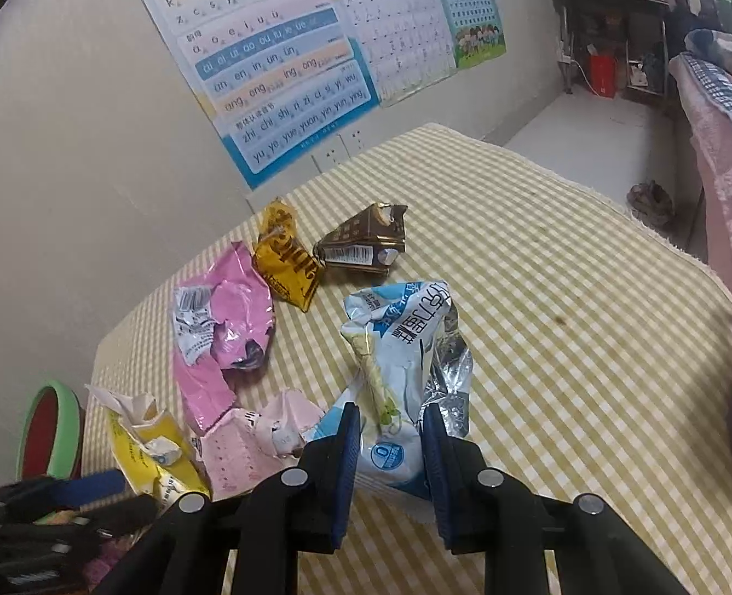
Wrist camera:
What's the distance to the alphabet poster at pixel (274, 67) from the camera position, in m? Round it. 0.54 m
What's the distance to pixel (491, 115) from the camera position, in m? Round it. 1.09 m
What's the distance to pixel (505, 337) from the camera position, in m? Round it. 0.18 m
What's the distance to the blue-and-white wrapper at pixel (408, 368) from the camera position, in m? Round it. 0.13 m
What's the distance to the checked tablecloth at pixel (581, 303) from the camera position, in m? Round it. 0.17 m
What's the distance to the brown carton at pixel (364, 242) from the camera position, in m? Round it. 0.22 m
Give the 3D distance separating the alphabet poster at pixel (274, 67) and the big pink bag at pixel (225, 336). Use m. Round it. 0.59 m
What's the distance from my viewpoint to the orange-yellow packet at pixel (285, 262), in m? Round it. 0.24 m
